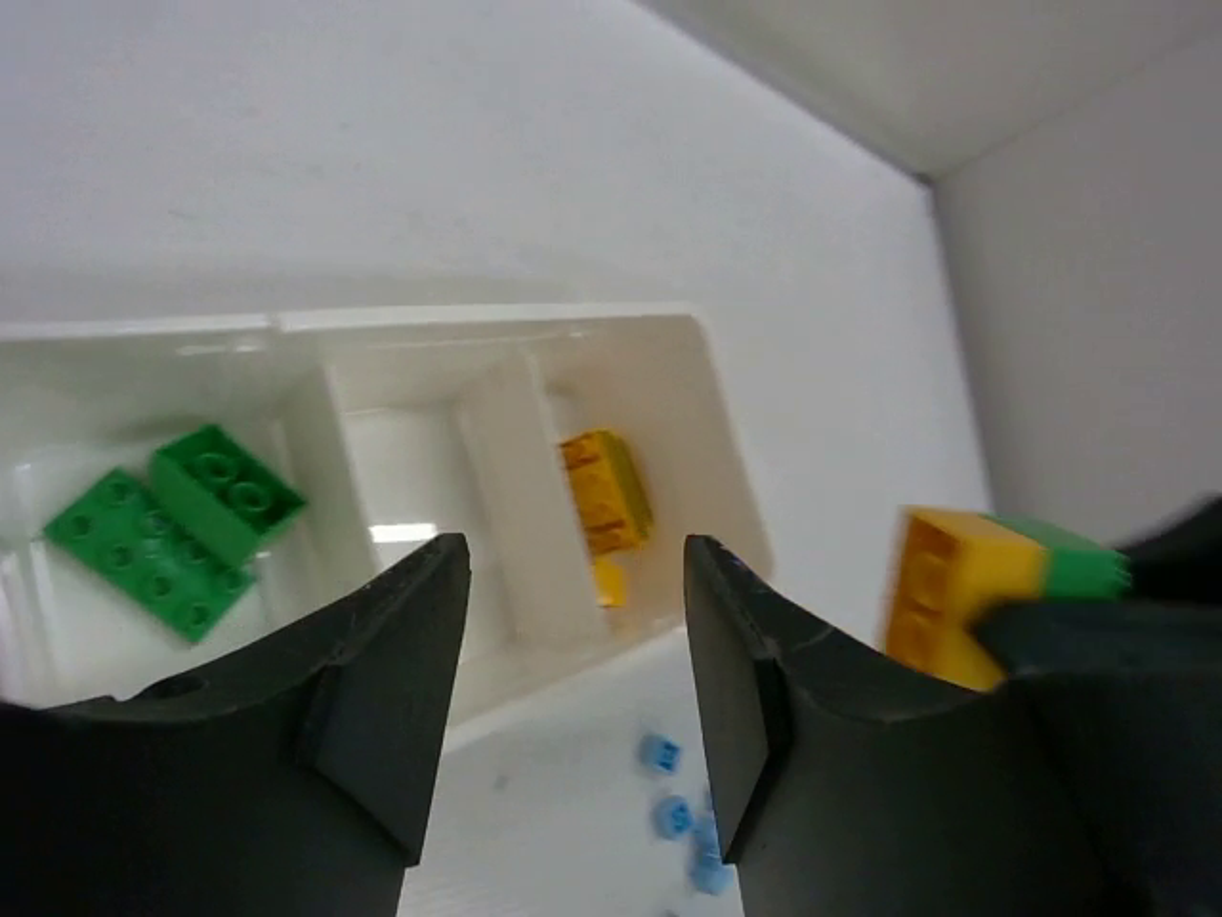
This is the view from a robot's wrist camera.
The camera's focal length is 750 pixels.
Question: What is the longest dimension of the small green brick @ (117, 530)?
[A] 1.5 centimeters [B] 3.0 centimeters [C] 0.7 centimeters [D] 6.0 centimeters
Answer: D

Question: Edge to edge, how wide is the green lego @ (214, 488)?
[A] 3.4 centimeters [B] 6.5 centimeters [C] 12.5 centimeters
Answer: A

Question: How long does the green lego @ (214, 488) measure from end to end?
[A] 4.8 centimeters [B] 2.7 centimeters
Answer: A

Question: I'd like to know the distance between the small green brick @ (117, 530) and the green lego @ (214, 488).
[A] 5.2 centimeters [B] 1.5 centimeters [C] 3.4 centimeters [D] 2.2 centimeters
Answer: C

